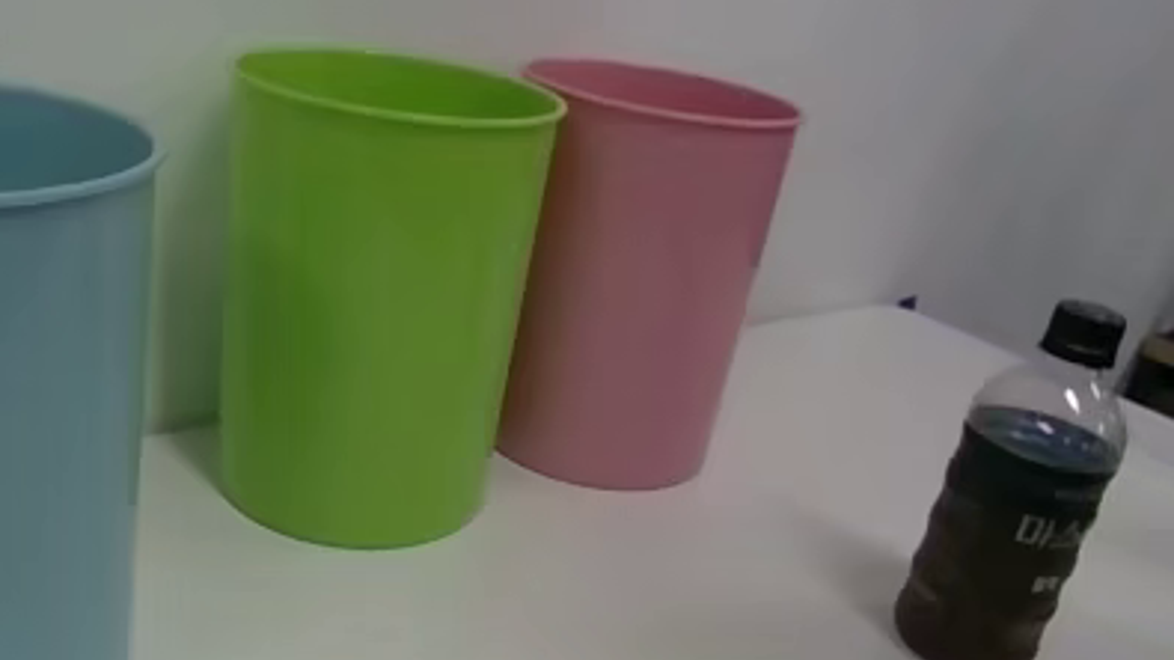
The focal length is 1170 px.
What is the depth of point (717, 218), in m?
0.584
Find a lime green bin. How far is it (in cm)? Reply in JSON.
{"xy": [378, 254], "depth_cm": 49.6}
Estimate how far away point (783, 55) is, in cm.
80.7
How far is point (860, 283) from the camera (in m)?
0.991
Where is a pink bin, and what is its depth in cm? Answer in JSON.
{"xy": [655, 221], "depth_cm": 57.9}
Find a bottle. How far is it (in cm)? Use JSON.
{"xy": [1026, 474], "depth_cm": 48.0}
